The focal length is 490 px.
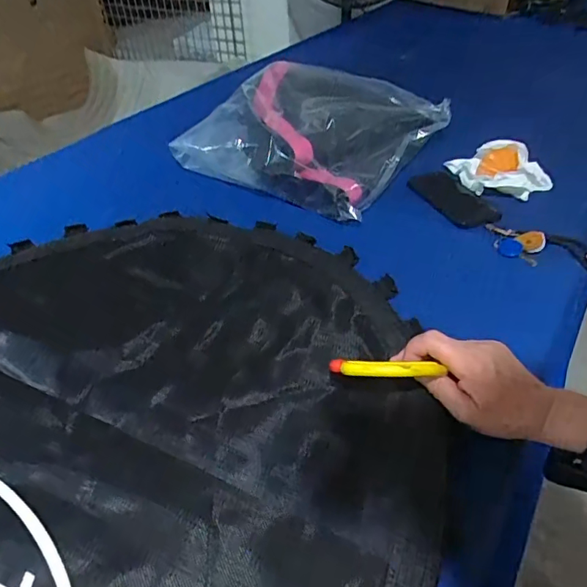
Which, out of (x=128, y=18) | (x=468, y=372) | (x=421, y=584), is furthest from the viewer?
(x=128, y=18)

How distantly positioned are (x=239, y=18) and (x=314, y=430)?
2.118 metres

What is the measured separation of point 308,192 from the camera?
78.7cm

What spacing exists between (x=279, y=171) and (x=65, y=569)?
0.611 metres

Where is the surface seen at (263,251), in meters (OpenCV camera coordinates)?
(-0.043, -0.062, 0.710)

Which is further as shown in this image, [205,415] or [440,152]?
[440,152]

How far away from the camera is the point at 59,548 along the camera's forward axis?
0.409m

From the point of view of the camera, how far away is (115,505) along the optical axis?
0.436 m

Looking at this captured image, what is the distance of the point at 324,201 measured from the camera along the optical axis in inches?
30.35

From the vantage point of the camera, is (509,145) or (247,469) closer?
(247,469)

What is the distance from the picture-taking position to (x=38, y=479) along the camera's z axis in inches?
17.98

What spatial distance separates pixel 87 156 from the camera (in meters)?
0.934

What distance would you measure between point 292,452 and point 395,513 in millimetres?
110

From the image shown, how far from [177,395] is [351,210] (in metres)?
0.377

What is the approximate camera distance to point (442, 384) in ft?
1.574

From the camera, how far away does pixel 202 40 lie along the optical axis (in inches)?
88.60

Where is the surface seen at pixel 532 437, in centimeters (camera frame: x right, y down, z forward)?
(22.1, 13.3, 44.9)

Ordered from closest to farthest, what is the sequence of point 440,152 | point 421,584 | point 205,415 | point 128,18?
point 421,584, point 205,415, point 440,152, point 128,18

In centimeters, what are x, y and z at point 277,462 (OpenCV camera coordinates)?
(-1.5, 16.2, 46.5)

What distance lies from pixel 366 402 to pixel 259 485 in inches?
5.38

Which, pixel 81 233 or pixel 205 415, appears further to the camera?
pixel 81 233

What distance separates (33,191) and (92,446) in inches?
24.87

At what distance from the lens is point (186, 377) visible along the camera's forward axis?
1.781ft
